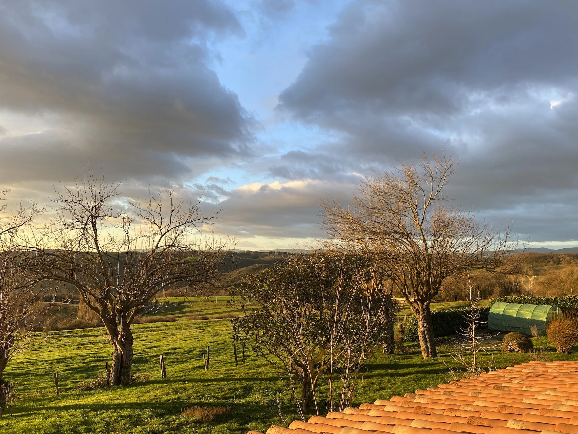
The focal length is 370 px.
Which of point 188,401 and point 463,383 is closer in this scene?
point 463,383

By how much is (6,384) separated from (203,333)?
19.5 m

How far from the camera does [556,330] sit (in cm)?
1814

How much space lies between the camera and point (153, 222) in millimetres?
13625

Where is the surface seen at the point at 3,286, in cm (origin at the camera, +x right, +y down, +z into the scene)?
(-599, 146, 766)

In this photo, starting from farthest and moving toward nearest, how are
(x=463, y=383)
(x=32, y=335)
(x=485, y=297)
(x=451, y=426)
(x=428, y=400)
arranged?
(x=485, y=297)
(x=32, y=335)
(x=463, y=383)
(x=428, y=400)
(x=451, y=426)

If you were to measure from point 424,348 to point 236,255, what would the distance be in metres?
9.89

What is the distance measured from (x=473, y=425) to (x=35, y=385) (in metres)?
20.5

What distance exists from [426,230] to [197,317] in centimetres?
3201

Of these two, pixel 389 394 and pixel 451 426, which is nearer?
pixel 451 426

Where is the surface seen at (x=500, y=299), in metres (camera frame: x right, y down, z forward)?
(17.24, 6.76, 29.84)

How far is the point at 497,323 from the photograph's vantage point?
26.3 m

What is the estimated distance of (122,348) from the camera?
13727 mm

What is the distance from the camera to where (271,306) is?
1005 cm

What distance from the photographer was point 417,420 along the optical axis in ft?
11.4

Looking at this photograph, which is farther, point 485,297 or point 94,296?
point 485,297

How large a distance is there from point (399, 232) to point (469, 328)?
6100 millimetres

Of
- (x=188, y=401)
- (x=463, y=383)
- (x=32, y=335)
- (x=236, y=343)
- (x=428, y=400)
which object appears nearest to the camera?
(x=428, y=400)

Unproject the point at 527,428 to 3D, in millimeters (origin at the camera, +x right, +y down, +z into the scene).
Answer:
(1962, 1737, 3008)

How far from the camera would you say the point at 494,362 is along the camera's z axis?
15.1 metres

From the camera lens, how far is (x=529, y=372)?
802 cm

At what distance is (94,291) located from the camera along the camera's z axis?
1396 cm

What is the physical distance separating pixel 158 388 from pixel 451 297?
37093 mm
